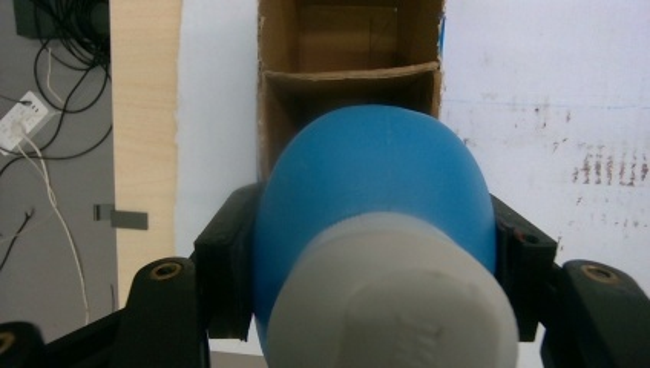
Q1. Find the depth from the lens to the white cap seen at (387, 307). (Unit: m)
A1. 0.050

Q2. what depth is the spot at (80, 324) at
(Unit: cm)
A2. 115.5

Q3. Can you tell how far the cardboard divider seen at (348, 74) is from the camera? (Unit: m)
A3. 0.180

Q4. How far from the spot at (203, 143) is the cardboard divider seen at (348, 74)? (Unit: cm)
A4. 23.8

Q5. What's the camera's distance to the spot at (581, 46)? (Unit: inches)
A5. 12.7

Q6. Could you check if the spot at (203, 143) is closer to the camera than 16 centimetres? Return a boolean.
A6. false

